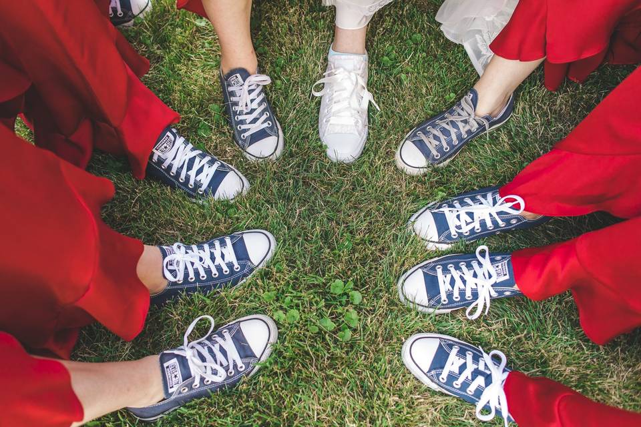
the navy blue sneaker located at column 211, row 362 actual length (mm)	258
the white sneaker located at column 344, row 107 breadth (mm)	105
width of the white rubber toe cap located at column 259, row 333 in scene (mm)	66
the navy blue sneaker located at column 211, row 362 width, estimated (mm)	113
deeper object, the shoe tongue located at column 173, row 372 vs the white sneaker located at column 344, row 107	white sneaker
